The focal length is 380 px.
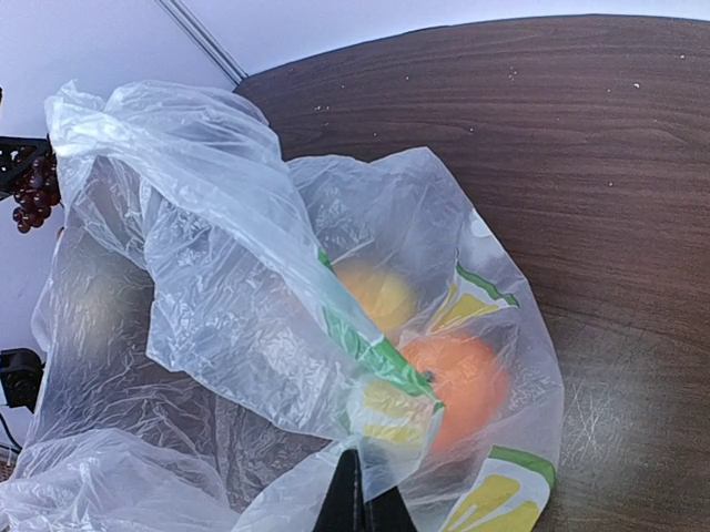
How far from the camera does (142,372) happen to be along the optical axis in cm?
23.2

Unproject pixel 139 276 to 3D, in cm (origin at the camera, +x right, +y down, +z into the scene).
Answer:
(-14.9, 0.9, 22.4)

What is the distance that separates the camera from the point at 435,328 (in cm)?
24.1

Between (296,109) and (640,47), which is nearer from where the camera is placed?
(640,47)

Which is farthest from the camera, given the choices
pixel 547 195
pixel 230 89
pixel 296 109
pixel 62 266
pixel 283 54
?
pixel 230 89

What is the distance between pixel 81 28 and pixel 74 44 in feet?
0.129

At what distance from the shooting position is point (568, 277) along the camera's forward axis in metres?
0.235

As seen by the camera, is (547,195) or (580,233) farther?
(547,195)

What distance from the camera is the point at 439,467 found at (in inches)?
8.05

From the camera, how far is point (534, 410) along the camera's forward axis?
0.661 ft

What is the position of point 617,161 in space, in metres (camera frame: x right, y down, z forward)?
(0.211, -0.084, 0.252)

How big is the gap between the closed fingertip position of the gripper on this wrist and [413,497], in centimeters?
15.5

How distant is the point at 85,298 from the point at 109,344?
36 mm

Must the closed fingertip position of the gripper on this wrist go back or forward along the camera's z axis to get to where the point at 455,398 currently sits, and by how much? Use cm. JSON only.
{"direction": "forward", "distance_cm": 12.4}

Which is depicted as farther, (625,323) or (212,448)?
(212,448)

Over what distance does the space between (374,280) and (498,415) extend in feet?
0.390

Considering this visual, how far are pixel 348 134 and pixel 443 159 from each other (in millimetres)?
144

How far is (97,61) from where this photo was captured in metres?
0.559

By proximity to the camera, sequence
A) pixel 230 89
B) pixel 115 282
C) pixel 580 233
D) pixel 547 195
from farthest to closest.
pixel 230 89, pixel 547 195, pixel 580 233, pixel 115 282

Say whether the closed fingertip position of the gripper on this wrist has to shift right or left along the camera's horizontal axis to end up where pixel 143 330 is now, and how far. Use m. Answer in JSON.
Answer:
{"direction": "left", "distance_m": 0.155}

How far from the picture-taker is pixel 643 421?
16.6 centimetres

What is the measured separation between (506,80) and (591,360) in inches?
12.05

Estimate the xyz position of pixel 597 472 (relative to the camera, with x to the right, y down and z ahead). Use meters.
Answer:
(0.139, 0.123, 0.167)

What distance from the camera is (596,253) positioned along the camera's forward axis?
0.231 m

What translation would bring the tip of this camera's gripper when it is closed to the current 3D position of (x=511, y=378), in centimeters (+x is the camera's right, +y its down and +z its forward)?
(9.3, 1.7, 12.3)

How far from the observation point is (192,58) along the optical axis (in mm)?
731
